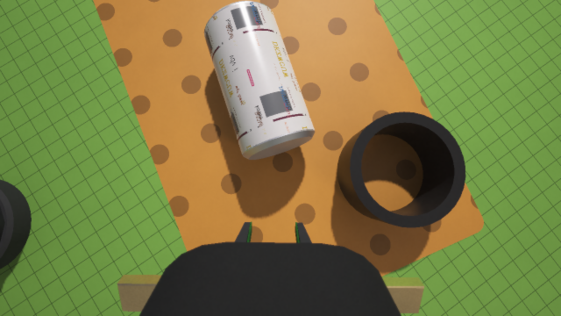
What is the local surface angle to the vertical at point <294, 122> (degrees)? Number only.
62

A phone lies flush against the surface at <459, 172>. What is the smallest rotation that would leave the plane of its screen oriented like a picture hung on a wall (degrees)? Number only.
90

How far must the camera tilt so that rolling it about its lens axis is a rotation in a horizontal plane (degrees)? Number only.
7

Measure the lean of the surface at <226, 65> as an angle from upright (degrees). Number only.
49

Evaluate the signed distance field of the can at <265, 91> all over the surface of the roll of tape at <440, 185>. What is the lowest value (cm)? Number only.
3.3

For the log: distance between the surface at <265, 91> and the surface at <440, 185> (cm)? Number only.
17.0

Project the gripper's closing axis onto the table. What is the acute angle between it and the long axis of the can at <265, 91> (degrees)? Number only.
71

